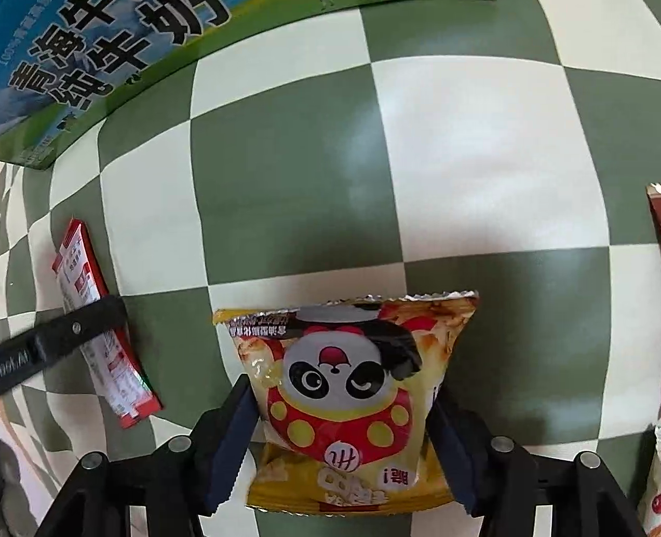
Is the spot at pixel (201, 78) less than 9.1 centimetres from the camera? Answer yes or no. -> No
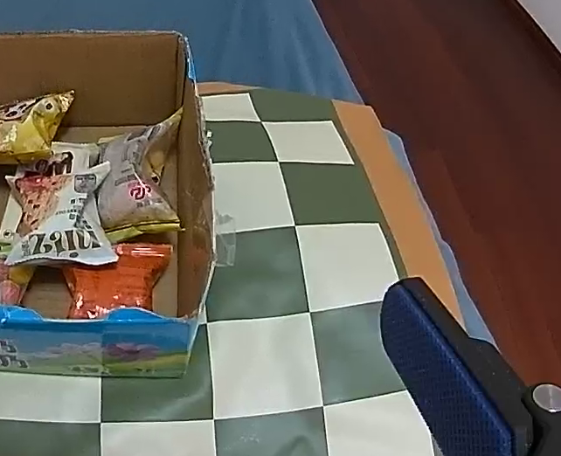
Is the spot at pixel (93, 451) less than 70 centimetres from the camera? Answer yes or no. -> Yes
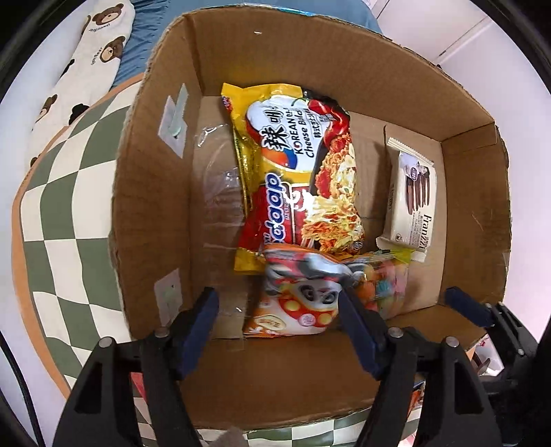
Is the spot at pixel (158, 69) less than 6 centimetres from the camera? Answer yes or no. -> No
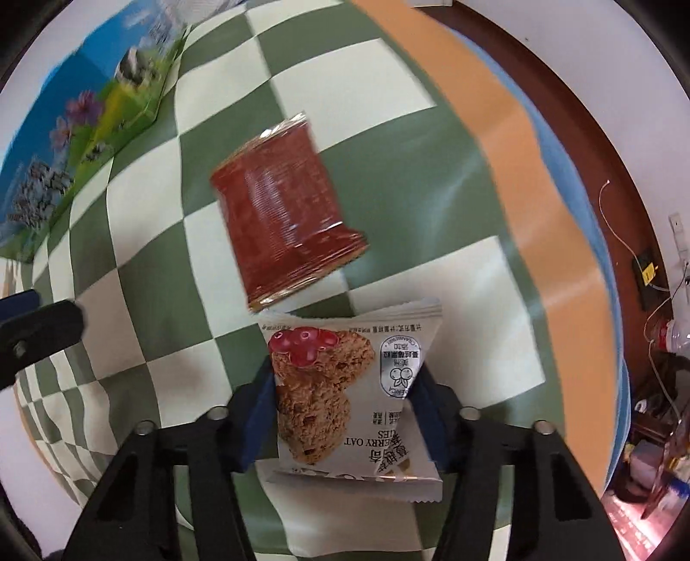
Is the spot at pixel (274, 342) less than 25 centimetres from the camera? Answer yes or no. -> Yes
